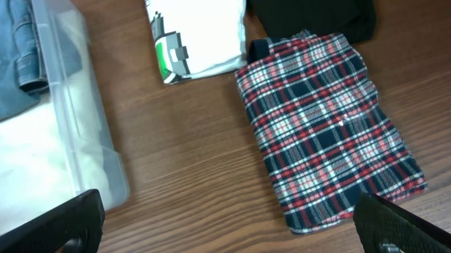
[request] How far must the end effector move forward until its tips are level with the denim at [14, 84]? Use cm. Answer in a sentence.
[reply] Counting only the direction the gripper points, the denim at [14, 84] is ahead of the jaw tips by 25.1 cm.
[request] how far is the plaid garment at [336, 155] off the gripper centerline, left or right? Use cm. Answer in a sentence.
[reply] Lining my fingers up with the plaid garment at [336, 155] takes a sideways move of 12.5 cm right.
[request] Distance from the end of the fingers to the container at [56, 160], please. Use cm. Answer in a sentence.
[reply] The container at [56, 160] sits 36.3 cm from the gripper's fingertips.
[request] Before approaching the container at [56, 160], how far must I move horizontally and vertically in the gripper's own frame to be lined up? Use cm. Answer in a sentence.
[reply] The sideways and vertical offset from the gripper's axis to the container at [56, 160] is 24.7 cm left and 14.5 cm down.
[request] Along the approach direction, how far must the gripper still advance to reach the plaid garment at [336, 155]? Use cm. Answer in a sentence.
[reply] Along the gripper's pointing direction, the plaid garment at [336, 155] lies ahead of the fingertips by 19.8 cm.
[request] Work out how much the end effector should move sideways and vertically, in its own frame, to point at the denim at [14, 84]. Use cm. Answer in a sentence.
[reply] The alignment correction needed for the denim at [14, 84] in gripper coordinates is 29.5 cm left and 4.4 cm down.
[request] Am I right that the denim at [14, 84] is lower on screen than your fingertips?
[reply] No.
